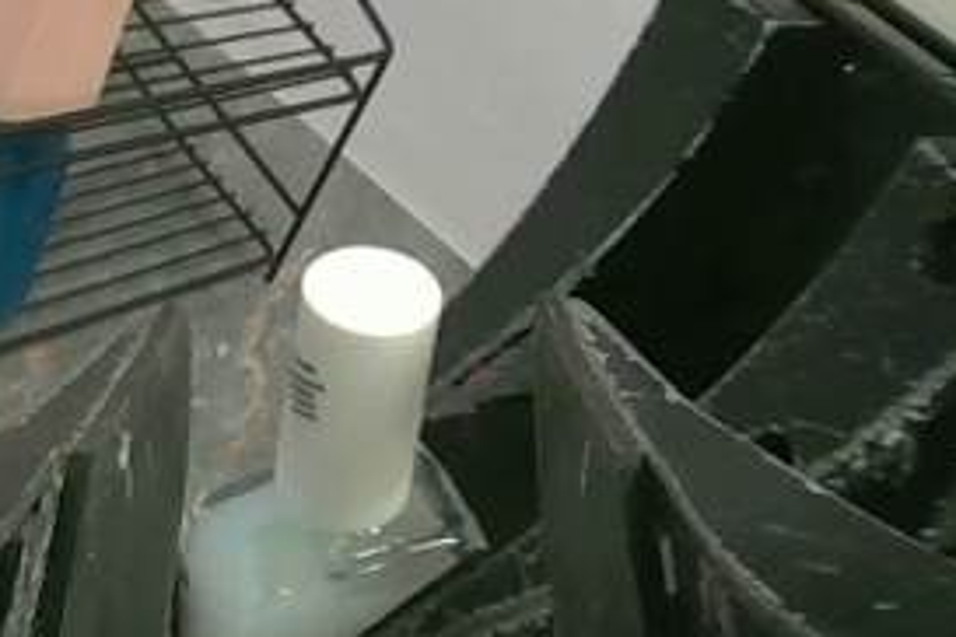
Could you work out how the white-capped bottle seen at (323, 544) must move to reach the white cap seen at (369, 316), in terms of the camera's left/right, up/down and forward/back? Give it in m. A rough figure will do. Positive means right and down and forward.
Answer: [0.01, -0.03, -0.02]
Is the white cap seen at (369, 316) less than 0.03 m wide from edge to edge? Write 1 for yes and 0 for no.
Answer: 1
